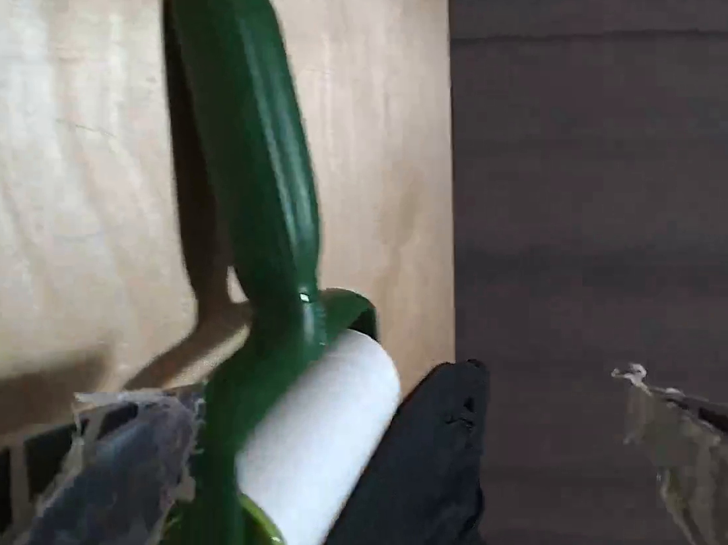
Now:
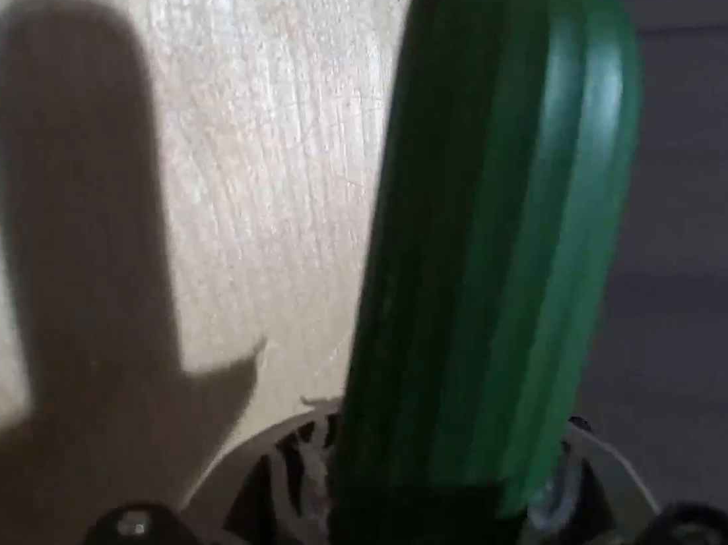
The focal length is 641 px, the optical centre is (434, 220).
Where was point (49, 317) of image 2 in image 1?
[181, 163]
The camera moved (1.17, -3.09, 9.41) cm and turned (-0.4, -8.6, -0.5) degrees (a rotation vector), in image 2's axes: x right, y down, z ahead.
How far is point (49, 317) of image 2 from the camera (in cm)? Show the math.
In image 1: (181, 163)
Lens distortion: too large to triangulate
Depth by eye ≈ 8.6 cm
